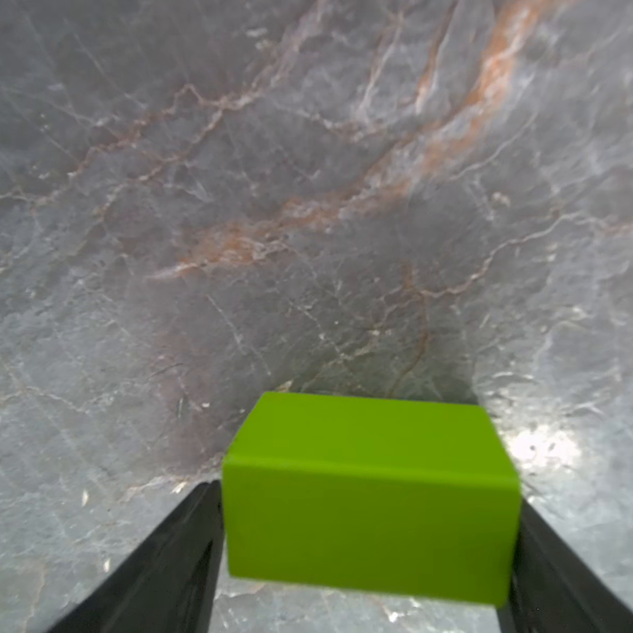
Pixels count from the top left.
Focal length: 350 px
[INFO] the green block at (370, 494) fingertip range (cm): 2.5
